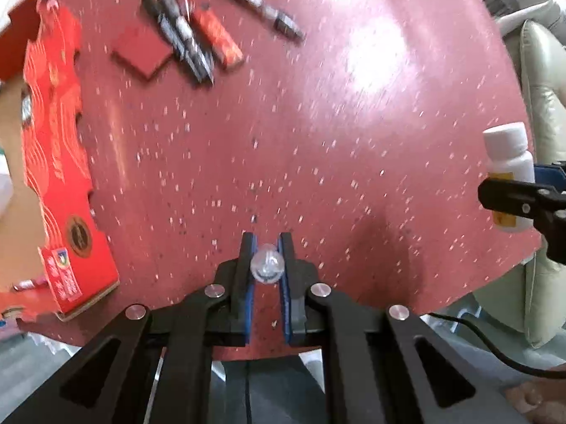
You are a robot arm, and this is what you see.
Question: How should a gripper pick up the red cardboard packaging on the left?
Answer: Gently by an edge, without crushing it.

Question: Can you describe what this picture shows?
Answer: A black gripper reaches over a speckled red table with red cardboard packaging on the left, some pen-like items at the top, and a white bottle held by another gripper on the right.

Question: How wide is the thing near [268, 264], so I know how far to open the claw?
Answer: approximately 1.2 cm

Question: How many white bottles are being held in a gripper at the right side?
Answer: There is one white bottle held there.

